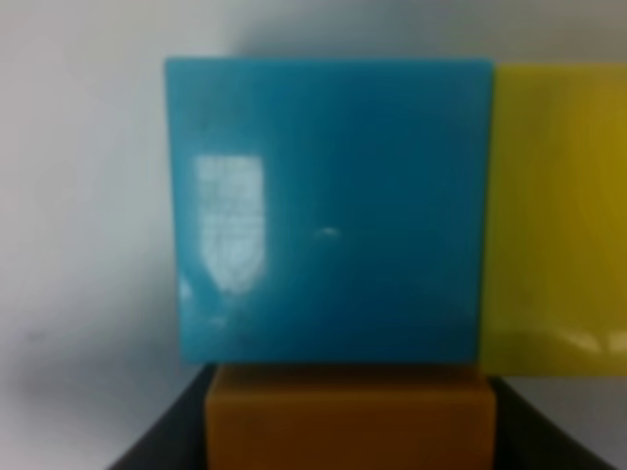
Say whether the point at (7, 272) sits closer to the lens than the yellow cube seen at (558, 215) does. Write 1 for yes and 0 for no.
0
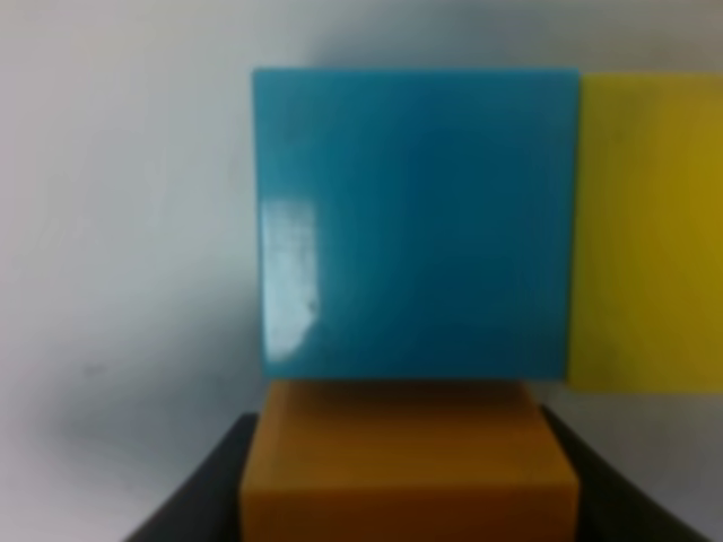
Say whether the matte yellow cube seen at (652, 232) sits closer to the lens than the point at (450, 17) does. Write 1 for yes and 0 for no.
1
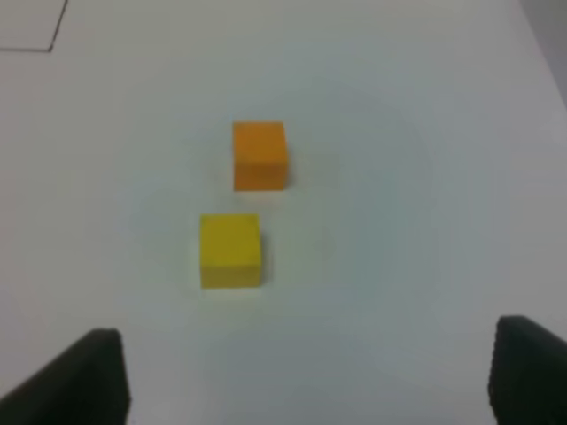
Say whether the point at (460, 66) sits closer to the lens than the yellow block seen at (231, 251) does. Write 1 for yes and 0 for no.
0
